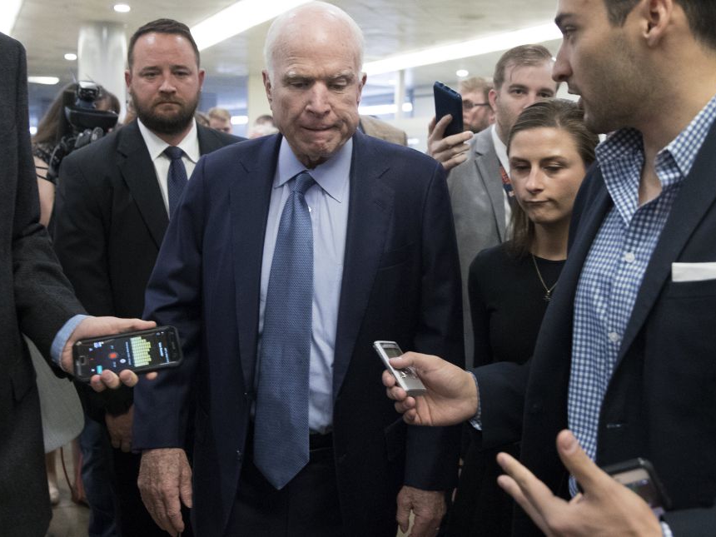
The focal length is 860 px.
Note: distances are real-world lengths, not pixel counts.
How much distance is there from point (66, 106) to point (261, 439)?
2.77 metres

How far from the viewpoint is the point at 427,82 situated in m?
18.4

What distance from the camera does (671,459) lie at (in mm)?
1335

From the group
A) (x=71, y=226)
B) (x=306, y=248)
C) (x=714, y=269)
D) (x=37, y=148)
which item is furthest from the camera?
(x=37, y=148)

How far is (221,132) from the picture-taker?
369 centimetres

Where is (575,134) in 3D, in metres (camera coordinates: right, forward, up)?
(0.65, 2.57, 0.40)

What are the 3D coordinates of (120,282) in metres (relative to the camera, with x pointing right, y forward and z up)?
(-0.86, 3.11, -0.05)

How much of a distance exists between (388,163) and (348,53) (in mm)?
302

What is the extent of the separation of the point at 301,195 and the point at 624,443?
1104mm

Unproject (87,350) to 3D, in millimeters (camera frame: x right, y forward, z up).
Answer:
(-576, 1821, -173)

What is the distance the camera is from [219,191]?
2.28 metres

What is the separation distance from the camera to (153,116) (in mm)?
3302

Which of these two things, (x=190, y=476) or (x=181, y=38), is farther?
(x=181, y=38)

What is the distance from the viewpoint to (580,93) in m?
1.53

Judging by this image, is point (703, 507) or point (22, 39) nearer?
point (703, 507)

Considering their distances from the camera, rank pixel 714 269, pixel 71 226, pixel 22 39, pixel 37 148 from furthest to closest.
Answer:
pixel 22 39 > pixel 37 148 > pixel 71 226 > pixel 714 269

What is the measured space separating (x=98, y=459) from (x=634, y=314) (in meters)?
3.03

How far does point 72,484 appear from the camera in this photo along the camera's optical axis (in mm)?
4920

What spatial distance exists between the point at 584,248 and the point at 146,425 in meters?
1.21

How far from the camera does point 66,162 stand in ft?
10.6

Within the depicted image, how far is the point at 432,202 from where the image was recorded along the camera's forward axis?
2.27 metres

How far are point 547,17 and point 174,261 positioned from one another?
1061 centimetres

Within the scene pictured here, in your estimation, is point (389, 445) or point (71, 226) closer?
point (389, 445)
